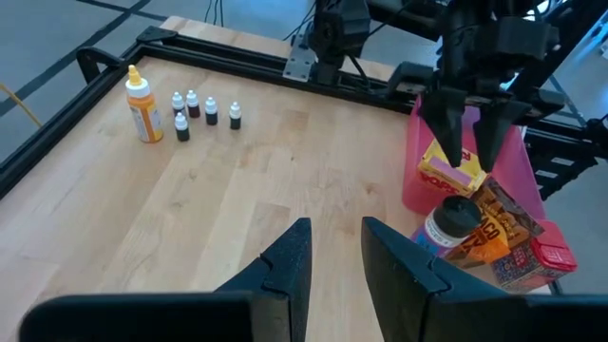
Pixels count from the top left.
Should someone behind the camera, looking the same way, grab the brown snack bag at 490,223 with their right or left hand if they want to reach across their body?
left
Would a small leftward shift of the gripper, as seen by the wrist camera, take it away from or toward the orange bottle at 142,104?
toward
